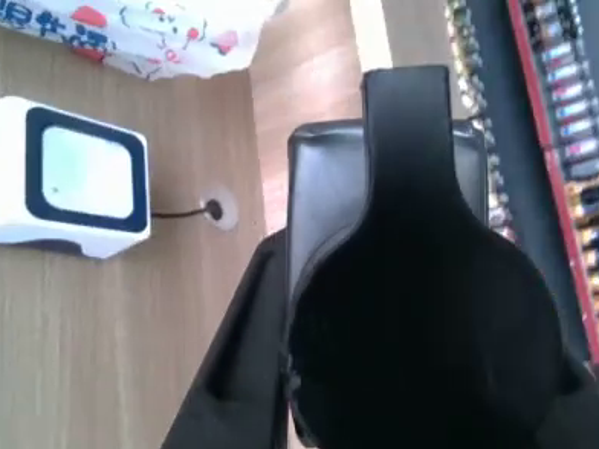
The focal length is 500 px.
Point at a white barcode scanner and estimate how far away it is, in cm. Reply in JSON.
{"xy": [66, 174], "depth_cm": 35.7}
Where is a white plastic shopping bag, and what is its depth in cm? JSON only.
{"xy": [142, 31], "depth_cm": 42.1}
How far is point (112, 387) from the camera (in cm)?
41.5
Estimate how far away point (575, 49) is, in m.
1.529
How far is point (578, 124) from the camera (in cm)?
149.9
